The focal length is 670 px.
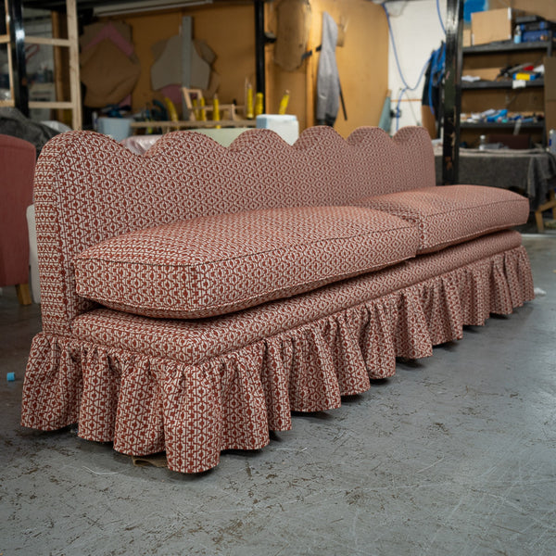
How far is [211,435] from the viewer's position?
1.64m

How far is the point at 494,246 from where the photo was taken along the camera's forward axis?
125 inches

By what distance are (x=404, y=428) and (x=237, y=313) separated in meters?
0.60

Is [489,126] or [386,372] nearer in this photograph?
[386,372]

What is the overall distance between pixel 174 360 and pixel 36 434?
57cm

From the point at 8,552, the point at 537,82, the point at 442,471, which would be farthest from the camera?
the point at 537,82

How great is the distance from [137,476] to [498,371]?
55.3 inches

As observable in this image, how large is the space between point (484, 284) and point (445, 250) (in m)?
0.33

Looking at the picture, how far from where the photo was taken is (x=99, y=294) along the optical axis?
175 centimetres

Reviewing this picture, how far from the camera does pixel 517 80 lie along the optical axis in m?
7.77

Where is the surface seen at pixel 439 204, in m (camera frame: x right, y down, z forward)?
(0.67, -0.31, 2.81)

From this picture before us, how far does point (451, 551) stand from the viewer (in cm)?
131

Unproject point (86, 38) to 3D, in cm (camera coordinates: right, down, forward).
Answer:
(-252, -316, 887)

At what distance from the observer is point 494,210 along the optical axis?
10.2 feet

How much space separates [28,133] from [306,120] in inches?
135

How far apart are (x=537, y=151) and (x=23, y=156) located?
4631mm

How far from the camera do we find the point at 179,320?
67.6 inches

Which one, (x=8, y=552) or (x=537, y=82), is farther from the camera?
(x=537, y=82)

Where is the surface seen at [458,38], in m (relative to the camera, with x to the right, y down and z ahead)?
(1.19, -1.58, 4.43)

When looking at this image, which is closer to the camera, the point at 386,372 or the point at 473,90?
the point at 386,372

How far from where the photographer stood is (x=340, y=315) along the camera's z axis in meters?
2.13

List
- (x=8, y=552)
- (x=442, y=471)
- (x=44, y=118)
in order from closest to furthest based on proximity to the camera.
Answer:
1. (x=8, y=552)
2. (x=442, y=471)
3. (x=44, y=118)

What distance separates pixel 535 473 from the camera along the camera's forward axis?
1.64 metres
